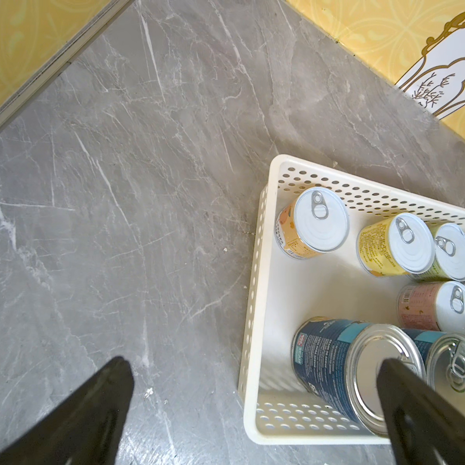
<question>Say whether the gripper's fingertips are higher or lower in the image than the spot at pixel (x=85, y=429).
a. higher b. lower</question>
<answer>a</answer>
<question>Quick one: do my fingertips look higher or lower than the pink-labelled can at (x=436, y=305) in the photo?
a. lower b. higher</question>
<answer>a</answer>
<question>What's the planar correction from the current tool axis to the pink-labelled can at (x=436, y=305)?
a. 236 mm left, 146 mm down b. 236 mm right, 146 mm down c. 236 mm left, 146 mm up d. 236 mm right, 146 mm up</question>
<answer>b</answer>
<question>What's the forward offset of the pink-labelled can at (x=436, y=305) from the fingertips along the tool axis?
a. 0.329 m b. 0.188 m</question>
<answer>b</answer>
